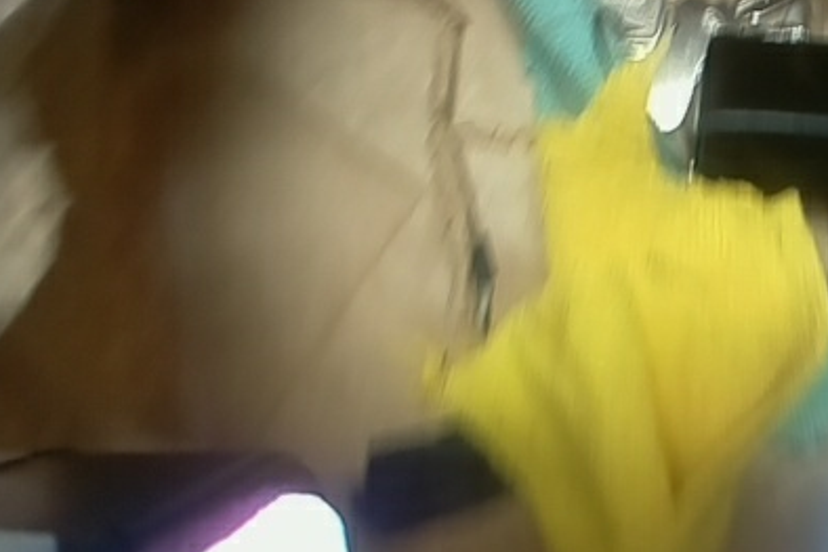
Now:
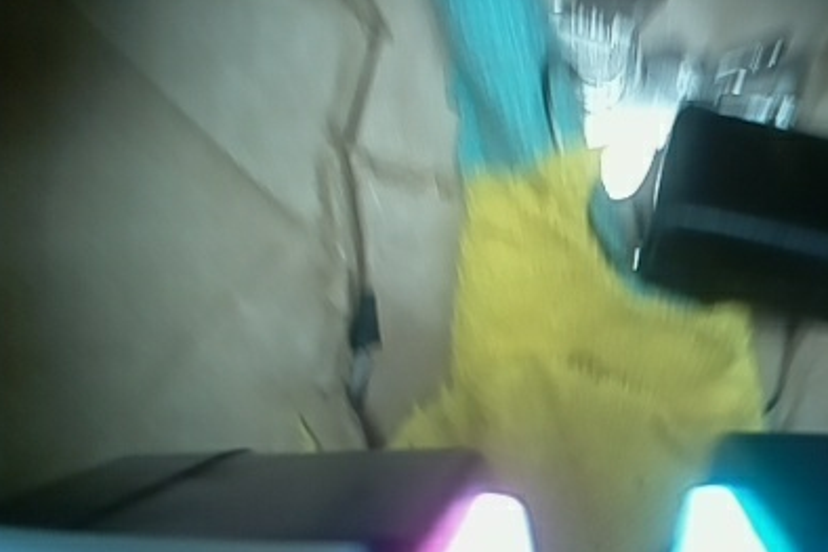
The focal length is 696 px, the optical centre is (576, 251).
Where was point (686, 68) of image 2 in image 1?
[710, 12]
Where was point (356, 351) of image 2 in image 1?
[479, 281]
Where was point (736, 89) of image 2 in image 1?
[754, 20]
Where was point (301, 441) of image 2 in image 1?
[446, 359]
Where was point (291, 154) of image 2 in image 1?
[406, 132]
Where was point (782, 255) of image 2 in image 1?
[805, 137]
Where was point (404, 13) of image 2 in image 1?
[477, 7]
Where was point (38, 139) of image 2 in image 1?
[208, 152]
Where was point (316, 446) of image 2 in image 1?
[458, 361]
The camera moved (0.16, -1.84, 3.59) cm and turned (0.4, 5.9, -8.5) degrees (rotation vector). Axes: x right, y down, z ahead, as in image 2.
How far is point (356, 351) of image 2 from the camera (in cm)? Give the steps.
Same point in image 1: (479, 281)
Lens distortion: small
Without the rotation = (479, 281) rotated by (-0.4, -5.9, 8.5) degrees = (401, 266)
Shift in y = 266 - 351 = -85 px
Pixels from centre = 266 - 251 = 15 px
Depth = (focal length × move down - pixels from centre × move ahead) / shift = (696 × (-1.84) - 15 × 3.59) / (-85) = (-1280.64 - 53.85) / (-85) = -1334.49 / (-85) = 15.7 cm
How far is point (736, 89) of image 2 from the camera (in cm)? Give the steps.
Same point in image 1: (754, 20)
Lens distortion: small
Without the rotation = (754, 20) rotated by (-0.4, -5.9, 8.5) degrees = (710, 53)
Shift in y = 53 - 89 = -36 px
Pixels from centre = 53 - 251 = -198 px
Depth = (focal length × move down - pixels from centre × move ahead) / shift = (696 × (-1.84) - (-198) × 3.59) / (-36) = (-1280.64 - (-710.82)) / (-36) = -569.82 / (-36) = 15.8 cm
